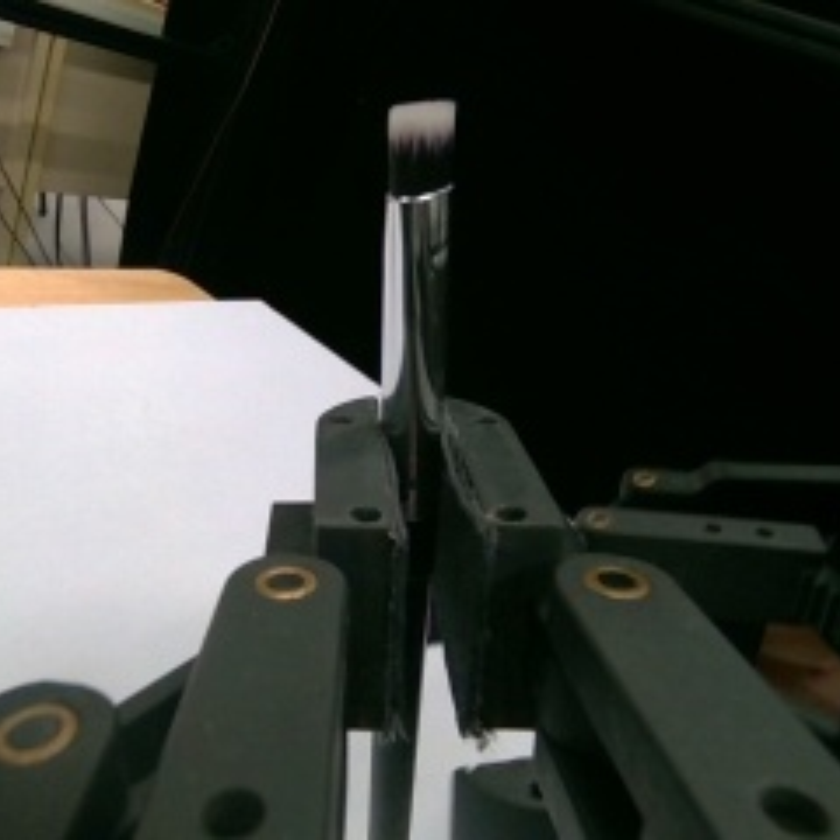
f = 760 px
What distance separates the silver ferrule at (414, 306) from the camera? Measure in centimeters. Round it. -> Around 9 centimeters.
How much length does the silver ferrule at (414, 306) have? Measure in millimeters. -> Looks like 39 millimeters.
